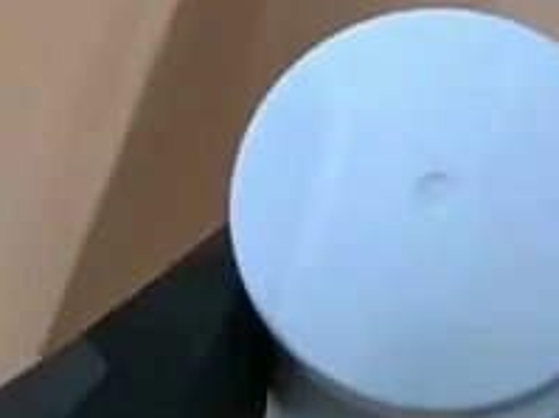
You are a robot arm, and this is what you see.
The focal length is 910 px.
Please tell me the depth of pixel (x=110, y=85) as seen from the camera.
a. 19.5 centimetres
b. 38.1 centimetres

a

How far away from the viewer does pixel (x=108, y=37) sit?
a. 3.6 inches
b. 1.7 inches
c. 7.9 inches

c

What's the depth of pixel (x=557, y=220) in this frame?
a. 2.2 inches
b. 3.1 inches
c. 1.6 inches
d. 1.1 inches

b

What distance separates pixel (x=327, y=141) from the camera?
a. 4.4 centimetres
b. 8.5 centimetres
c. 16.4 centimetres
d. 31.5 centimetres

b

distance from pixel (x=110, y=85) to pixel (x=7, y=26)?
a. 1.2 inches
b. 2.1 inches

a

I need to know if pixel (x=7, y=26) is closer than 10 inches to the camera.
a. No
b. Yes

b

